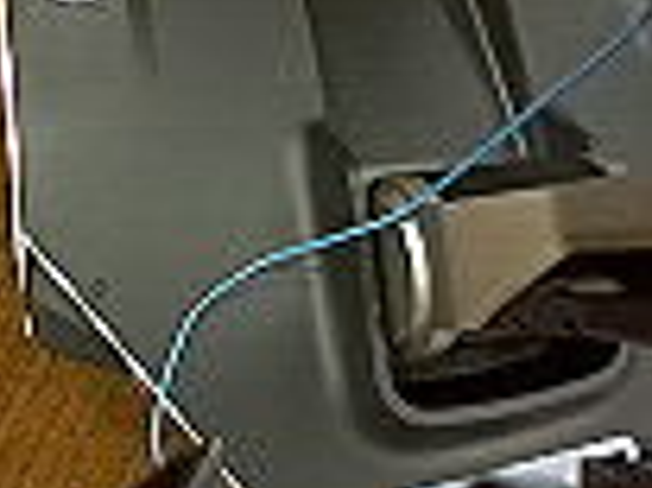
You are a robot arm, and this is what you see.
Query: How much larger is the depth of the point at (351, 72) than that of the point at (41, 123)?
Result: 98mm
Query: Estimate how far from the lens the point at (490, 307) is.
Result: 335mm
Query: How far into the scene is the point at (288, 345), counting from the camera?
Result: 411mm
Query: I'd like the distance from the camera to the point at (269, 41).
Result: 447mm
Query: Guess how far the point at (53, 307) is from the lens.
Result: 379mm
